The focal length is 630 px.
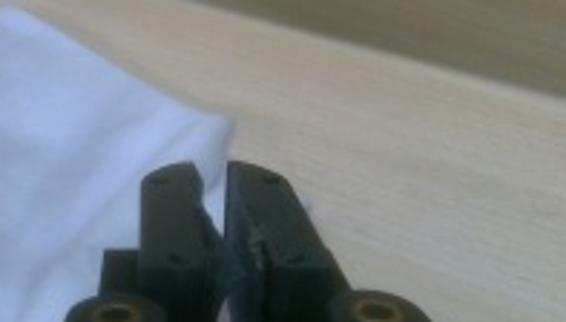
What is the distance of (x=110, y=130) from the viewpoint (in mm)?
178

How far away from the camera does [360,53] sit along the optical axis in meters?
0.189

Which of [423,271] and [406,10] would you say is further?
[406,10]

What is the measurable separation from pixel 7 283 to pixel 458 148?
0.421 feet

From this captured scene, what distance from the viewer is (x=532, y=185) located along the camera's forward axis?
0.178 metres

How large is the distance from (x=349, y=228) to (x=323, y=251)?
0.309 feet

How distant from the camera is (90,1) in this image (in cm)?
19.2

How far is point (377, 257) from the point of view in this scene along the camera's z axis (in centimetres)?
17.1

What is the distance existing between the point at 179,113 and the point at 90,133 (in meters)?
0.027

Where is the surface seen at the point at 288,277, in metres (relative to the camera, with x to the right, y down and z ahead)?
(0.000, 0.014, 0.075)

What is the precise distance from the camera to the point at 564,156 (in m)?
0.181

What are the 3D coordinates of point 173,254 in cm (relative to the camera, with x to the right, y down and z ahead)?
(-1.4, 1.2, 7.6)

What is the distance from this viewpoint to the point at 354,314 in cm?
7.1

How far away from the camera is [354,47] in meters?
0.189

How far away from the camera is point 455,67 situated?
0.188 m

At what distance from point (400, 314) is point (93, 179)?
120 millimetres

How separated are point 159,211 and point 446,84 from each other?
121 mm

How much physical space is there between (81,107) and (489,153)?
114mm

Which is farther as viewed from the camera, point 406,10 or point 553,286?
point 406,10

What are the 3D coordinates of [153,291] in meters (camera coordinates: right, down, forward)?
(-0.016, 0.016, 0.074)
